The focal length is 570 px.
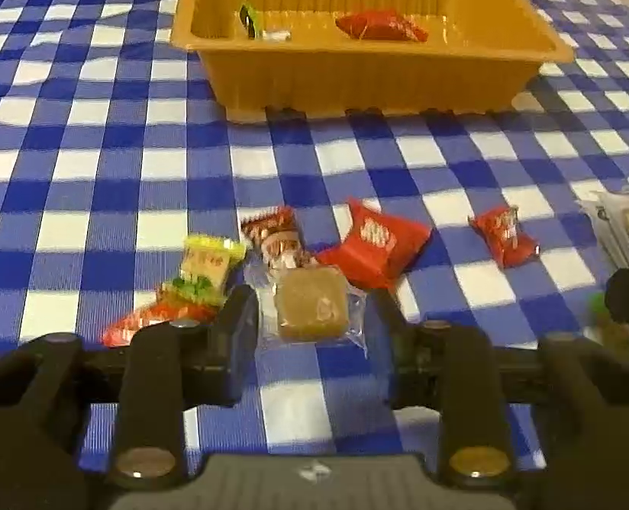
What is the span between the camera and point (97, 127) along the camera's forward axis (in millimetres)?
348

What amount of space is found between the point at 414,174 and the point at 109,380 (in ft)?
0.925

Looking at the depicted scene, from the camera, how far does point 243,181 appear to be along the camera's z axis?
331 millimetres

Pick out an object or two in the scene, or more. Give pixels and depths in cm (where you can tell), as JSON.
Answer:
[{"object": "orange plastic tray", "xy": [373, 90], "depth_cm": 37.0}, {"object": "large red packet", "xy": [377, 242], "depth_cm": 27.4}, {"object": "clear-wrapped brown cake square", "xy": [309, 304]}, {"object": "orange-red wrapper", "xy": [143, 318]}, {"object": "yellow-green candy", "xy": [206, 269], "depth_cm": 26.9}, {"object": "small red candy", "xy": [505, 234], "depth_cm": 29.7}]

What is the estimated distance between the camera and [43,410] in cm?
7.2

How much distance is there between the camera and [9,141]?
1.070ft

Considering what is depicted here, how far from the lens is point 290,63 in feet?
1.111

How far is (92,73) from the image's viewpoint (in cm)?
38.8

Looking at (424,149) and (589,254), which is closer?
(589,254)

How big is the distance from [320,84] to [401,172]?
0.261 ft

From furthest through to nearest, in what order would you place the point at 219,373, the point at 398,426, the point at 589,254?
the point at 589,254 → the point at 398,426 → the point at 219,373

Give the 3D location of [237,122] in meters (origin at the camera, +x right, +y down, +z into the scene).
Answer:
(-0.051, -0.088, 0.368)

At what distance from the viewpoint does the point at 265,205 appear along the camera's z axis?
0.320 m

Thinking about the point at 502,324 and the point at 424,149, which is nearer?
the point at 502,324

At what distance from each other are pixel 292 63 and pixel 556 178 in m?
0.190

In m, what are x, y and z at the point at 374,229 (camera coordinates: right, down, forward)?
(0.029, -0.013, 0.280)

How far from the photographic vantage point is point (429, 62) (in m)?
0.347

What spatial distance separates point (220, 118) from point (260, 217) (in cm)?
11.3
